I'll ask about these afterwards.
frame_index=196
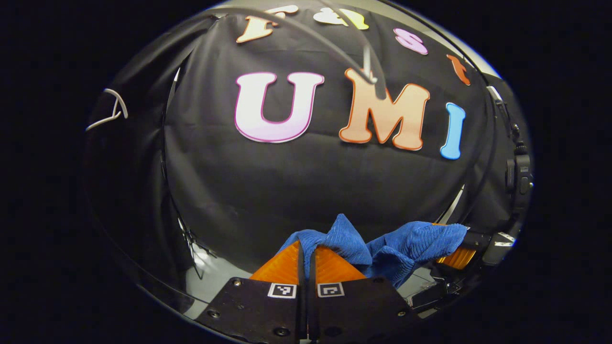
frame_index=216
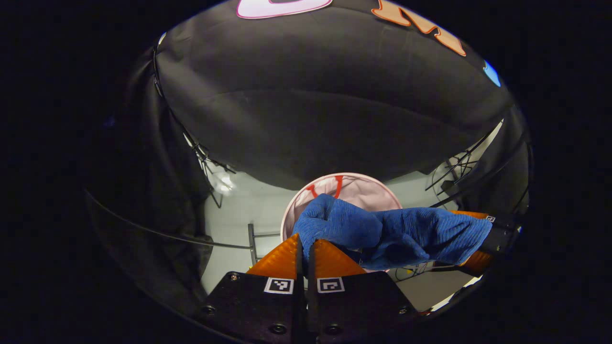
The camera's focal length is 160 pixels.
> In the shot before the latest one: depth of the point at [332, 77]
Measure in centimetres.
43.7 cm
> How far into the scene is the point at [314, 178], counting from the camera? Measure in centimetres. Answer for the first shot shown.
53.6 cm
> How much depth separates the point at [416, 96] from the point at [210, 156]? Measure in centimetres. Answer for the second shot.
36.8 cm
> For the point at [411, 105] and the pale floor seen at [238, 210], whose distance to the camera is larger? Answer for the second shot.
the pale floor seen at [238, 210]
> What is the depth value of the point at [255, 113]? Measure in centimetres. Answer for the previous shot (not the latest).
49.5 cm
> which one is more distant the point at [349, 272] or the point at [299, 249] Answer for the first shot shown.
the point at [299, 249]
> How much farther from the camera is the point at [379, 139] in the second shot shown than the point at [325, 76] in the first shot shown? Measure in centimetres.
7.9 cm
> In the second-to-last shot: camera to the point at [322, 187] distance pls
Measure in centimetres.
54.2 cm
